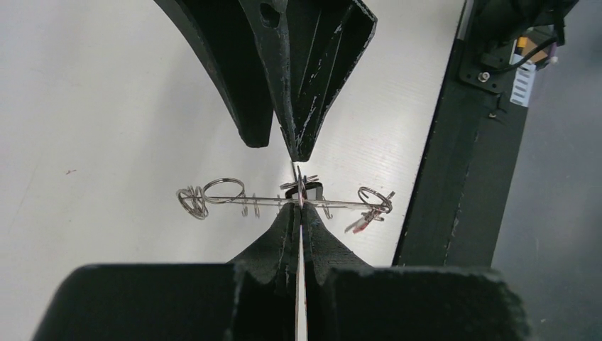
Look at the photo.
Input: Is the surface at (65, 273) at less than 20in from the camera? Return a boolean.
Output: true
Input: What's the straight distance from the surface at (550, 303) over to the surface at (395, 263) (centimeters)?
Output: 23.1cm
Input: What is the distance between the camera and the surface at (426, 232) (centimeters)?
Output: 40.6cm
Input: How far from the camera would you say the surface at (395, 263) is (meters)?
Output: 0.400m
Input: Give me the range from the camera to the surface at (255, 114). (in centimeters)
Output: 18.3cm
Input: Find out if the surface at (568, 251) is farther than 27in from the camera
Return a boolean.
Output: false
